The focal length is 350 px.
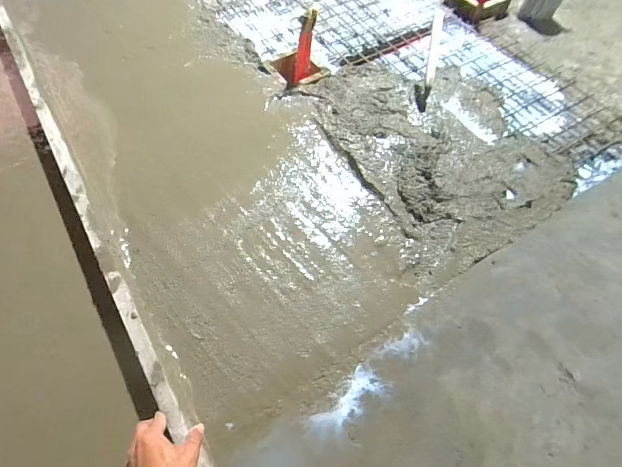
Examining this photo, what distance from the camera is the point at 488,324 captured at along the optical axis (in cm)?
67.3

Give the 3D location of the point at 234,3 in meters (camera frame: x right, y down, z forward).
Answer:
(-0.264, -0.783, 1.172)

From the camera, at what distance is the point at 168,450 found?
439mm

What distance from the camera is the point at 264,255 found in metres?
0.697

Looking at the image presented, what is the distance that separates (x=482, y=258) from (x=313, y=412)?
1.476 feet

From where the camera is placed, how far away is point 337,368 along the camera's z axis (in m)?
0.613

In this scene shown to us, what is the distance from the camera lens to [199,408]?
0.559 metres

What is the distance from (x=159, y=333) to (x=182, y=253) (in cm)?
16.1

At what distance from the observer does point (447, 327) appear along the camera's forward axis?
0.666 metres

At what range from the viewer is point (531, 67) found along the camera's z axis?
1.099 m

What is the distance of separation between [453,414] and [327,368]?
0.217 metres

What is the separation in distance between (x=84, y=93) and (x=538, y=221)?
111.8cm

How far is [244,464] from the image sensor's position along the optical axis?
0.528m

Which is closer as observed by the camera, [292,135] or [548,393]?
[548,393]

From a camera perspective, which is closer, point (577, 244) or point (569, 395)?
point (569, 395)

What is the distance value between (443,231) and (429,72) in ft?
1.464

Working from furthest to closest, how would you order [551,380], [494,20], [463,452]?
[494,20]
[551,380]
[463,452]

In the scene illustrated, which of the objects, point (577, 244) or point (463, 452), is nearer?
point (463, 452)

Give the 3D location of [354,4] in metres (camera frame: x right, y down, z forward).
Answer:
(0.143, -0.778, 1.201)

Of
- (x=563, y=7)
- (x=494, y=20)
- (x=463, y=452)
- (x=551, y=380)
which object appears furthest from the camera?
(x=563, y=7)

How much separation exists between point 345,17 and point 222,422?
1.212m

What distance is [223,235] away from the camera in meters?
0.715

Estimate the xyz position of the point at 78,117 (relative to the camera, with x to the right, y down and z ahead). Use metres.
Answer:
(-0.573, -0.285, 0.821)
